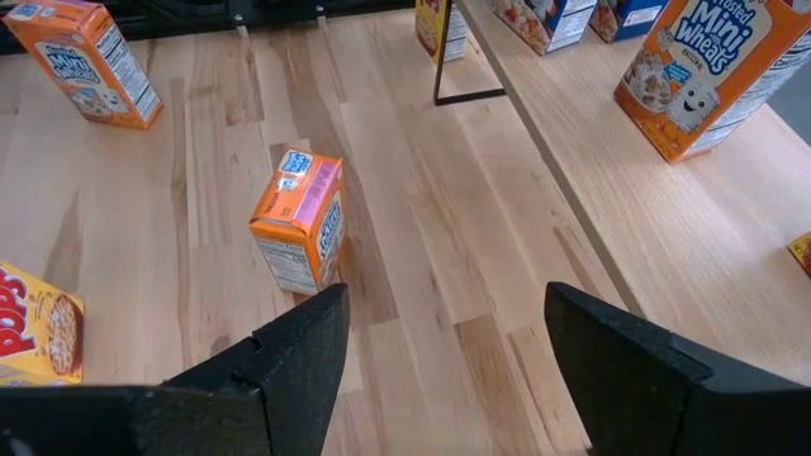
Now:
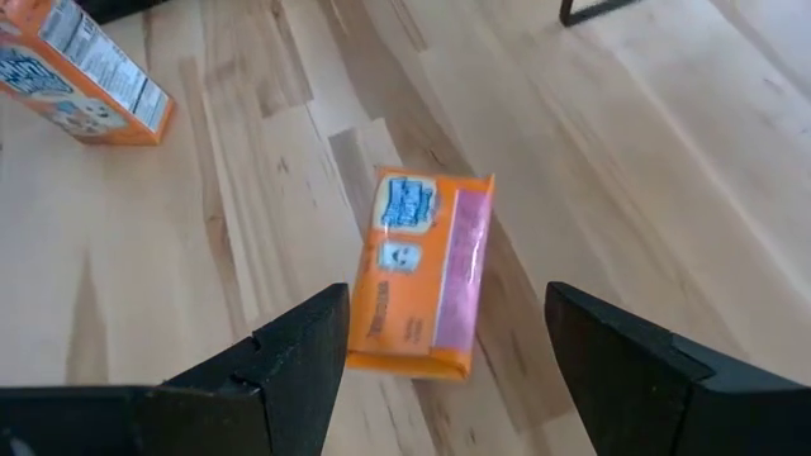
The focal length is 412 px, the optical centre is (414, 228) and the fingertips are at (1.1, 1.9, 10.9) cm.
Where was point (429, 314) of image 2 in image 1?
[294, 207]
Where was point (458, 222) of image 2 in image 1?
[318, 174]
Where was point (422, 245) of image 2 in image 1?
[299, 180]
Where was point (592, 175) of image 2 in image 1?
[431, 193]
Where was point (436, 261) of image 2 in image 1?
[303, 188]
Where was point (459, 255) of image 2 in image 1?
[314, 187]
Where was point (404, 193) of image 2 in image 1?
[296, 158]
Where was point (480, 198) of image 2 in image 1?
[333, 166]
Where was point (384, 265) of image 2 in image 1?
[278, 186]
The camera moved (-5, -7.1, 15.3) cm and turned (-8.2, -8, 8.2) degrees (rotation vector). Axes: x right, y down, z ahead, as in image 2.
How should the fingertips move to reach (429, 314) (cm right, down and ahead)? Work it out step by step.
Same point in image 1: (294, 207)
Lens distortion: small
Corrected for the turn = (294, 207) rotated by (8.2, 8, -8.2) degrees = (347, 162)
Shift in y = 162 - 314 = -152 px
Pixels from centre = 162 - 228 = -66 px
Depth = (focal length × move down - pixels from centre × move ahead) / shift = (412 × (-7.1) - (-66) × 15.3) / (-152) = (-2925.2 - (-1009.8)) / (-152) = -1915.4 / (-152) = 12.6 cm
Right of the camera = (x - centre x) × depth / focal length = (429 - 414) × 12.6 / 412 = 0.5 cm
Down from the camera = (y - centre y) × depth / focal length = (314 - 228) × 12.6 / 412 = 2.6 cm
From the fingertips = (right, down, depth) - fingertips = (0.5, 2.6, 12.6) - (1.1, 1.9, 10.9) = (-0.6, 0.7, 1.7) cm
Between the fingers? maybe
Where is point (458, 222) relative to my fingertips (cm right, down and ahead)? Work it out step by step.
Same point in image 1: (318, 174)
Lens distortion: small
Corrected for the turn = (318, 174) rotated by (8.2, 8, -8.2) degrees = (364, 125)
Shift in y = 125 - 222 = -97 px
Pixels from centre = 125 - 228 = -103 px
Depth = (focal length × move down - pixels from centre × move ahead) / shift = (412 × (-7.1) - (-103) × 15.3) / (-97) = (-2925.2 - (-1575.9)) / (-97) = -1349.3 / (-97) = 13.9 cm
Right of the camera = (x - centre x) × depth / focal length = (458 - 414) × 13.9 / 412 = 1.5 cm
Down from the camera = (y - centre y) × depth / focal length = (222 - 228) × 13.9 / 412 = -0.2 cm
From the fingertips = (right, down, depth) - fingertips = (1.5, -0.2, 13.9) - (1.1, 1.9, 10.9) = (0.4, -2.1, 3.0) cm
Between the fingers? no
